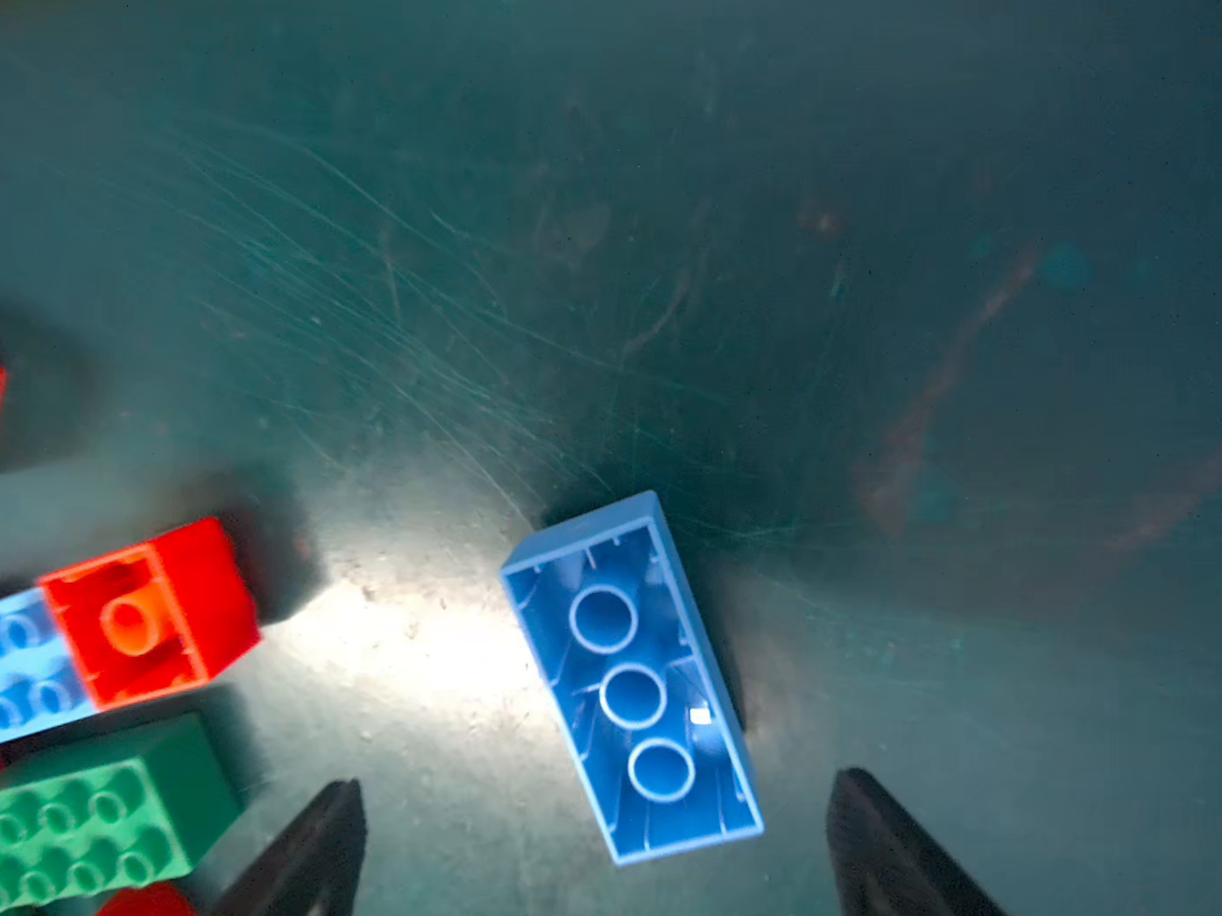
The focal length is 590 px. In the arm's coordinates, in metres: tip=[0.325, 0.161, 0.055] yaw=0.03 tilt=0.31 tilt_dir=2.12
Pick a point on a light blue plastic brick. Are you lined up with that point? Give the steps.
Light blue plastic brick: pixel (597, 585)
Going straight down, the gripper lands at: (582, 734)
Error right in the picture ≈ 0.003 m
Error up in the picture ≈ 0.029 m
Picture right, in the arm's axes = (cos(yaw), sin(yaw)) = (cos(0.03), sin(0.03)) = (1.000, 0.030)
Picture up, in the arm's axes = (-sin(yaw), cos(yaw)) = (-0.030, 1.000)
Move = error right · picture right + error up · picture up = 0.003 · (1.000, 0.030) + 0.029 · (-0.030, 1.000) = (0.002, 0.029) m
Target = tip + move = (0.325, 0.161) + (0.002, 0.029) = (0.327, 0.190) m
Distance to move = √(0.002² + 0.029²) = 0.029 m
Lined up (within 0.02 m)? 0.029 ≥ 0.02, so no
